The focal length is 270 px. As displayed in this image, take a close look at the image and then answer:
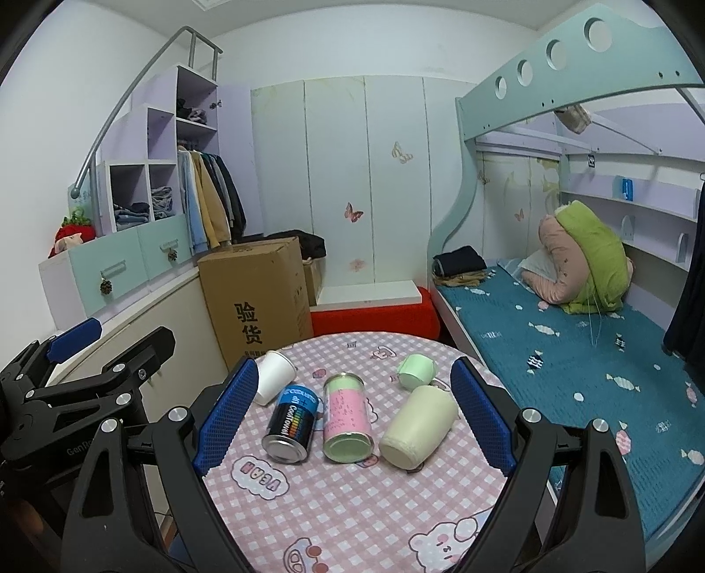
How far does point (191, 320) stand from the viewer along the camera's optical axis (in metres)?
1.092

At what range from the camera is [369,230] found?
1794mm

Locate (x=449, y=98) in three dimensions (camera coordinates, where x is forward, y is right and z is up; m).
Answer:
(1.449, 0.668, 1.287)

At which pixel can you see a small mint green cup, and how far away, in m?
(417,371), 0.433 m

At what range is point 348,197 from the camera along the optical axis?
172.0 centimetres

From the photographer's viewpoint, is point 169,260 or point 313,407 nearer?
point 313,407

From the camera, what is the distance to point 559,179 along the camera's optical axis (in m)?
1.561

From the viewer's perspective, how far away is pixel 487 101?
1.049 metres

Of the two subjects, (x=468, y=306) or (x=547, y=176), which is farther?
(x=547, y=176)

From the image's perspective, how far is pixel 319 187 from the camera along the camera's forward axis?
1.700m

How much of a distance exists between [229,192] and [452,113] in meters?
1.562

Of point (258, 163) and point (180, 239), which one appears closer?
point (180, 239)

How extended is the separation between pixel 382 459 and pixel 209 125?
2.026m

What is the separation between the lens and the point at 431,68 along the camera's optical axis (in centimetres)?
138.3

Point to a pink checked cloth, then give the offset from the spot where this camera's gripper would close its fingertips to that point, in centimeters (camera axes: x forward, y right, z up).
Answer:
(352, 506), offset (12.6, 0.0, -23.4)

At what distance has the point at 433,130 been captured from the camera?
5.054 feet

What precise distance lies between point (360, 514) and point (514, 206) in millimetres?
2045

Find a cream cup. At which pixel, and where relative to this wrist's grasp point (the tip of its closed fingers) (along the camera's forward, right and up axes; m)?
(417, 426), offset (0.169, 0.080, -0.136)

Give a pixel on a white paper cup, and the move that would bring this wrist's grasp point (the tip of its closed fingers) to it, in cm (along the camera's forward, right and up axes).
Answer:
[273, 377], offset (32.3, -14.0, -12.5)

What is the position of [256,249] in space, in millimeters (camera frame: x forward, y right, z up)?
(1211, -448, 176)

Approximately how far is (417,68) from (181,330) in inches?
82.91
